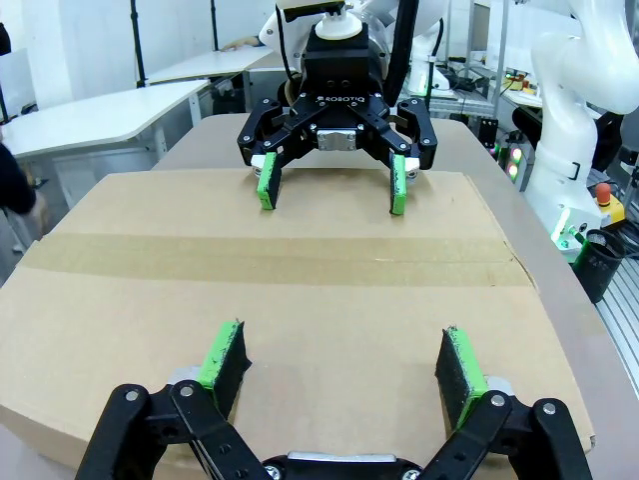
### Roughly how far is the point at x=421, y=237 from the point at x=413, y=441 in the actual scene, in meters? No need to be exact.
0.14 meters

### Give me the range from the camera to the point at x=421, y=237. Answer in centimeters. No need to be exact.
22 centimeters

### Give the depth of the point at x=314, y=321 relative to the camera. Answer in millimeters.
171 millimeters

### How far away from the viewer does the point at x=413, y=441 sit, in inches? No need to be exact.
5 inches

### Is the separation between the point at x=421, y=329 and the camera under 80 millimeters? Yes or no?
no

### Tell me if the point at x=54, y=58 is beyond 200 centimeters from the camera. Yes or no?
no

